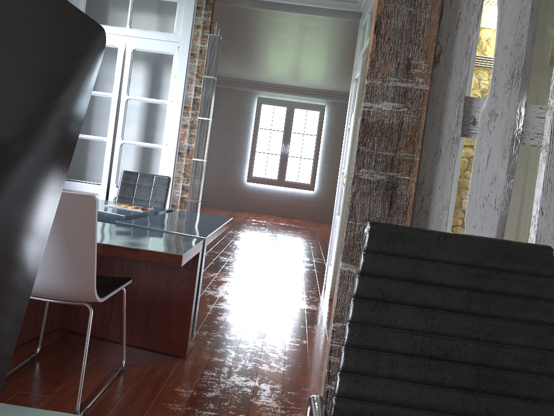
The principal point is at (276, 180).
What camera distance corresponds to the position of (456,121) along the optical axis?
138 cm

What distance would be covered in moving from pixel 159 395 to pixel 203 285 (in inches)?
79.3

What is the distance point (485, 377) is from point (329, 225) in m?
9.60

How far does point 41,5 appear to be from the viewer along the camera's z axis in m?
0.31

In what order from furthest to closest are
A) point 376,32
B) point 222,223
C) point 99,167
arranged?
point 99,167 > point 222,223 > point 376,32

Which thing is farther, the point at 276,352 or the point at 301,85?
the point at 301,85

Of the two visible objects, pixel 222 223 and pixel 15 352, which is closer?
pixel 15 352

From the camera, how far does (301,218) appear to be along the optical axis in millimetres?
11155

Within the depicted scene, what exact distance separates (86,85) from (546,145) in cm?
136

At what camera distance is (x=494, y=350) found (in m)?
1.02

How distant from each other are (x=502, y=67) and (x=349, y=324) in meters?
0.87

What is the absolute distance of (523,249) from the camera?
3.47 feet

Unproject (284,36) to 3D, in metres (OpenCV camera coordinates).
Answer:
(0.11, -2.09, 6.92)

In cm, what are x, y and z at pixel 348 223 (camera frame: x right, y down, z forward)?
(20, 12, 136)

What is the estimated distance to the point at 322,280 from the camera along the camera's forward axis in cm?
503

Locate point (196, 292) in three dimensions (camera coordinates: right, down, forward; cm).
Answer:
(-47, 64, 278)

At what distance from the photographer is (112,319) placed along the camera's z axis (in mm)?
2751

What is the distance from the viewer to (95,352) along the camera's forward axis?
258 cm

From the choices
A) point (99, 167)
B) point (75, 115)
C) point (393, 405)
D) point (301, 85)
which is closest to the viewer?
point (75, 115)

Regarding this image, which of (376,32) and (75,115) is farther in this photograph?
(376,32)

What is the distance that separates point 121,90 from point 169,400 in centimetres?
325

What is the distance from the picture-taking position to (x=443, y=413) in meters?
0.99

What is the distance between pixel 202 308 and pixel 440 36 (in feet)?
9.14
